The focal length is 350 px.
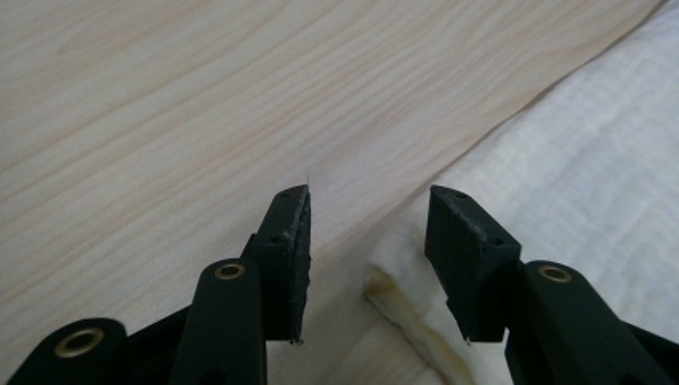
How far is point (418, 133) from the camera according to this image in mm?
145

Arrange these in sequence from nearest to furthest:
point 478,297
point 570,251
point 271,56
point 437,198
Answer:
point 478,297, point 437,198, point 570,251, point 271,56

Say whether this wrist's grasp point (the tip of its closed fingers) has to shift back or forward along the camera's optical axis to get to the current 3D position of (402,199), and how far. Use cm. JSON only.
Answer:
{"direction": "forward", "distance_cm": 1.9}

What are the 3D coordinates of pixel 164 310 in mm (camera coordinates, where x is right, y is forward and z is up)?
(-60, 118, -40)

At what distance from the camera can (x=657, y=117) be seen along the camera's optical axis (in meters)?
0.146

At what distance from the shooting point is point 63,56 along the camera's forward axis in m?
0.167

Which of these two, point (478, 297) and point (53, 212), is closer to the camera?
point (478, 297)

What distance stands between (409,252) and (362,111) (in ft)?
0.210

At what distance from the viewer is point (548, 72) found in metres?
0.158

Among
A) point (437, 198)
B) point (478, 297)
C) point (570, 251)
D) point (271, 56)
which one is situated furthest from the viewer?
point (271, 56)

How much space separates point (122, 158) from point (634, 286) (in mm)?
198

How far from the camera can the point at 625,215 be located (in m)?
0.128

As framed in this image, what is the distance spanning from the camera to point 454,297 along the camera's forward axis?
84 mm

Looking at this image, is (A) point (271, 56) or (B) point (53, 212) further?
(A) point (271, 56)

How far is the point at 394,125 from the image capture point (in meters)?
0.147

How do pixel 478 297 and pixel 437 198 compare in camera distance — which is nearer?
pixel 478 297

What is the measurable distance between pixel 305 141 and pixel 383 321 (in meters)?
0.076

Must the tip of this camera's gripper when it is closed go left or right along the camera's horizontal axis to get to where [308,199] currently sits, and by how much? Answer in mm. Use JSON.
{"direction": "left", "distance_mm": 19}

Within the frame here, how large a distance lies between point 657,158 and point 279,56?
166mm

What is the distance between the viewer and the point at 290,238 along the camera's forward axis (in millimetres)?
76

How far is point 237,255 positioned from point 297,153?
0.153ft

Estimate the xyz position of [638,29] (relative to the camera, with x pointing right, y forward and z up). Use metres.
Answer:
(0.145, 0.168, 0.079)

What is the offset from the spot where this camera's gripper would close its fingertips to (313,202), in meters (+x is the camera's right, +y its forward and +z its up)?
(-0.020, 0.019, 0.004)

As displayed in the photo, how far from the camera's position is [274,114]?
15.0 centimetres

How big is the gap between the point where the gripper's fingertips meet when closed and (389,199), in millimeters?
22

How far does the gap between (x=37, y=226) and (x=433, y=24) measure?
19.2 centimetres

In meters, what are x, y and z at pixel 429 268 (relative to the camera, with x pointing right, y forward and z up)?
(0.031, 0.121, -0.026)
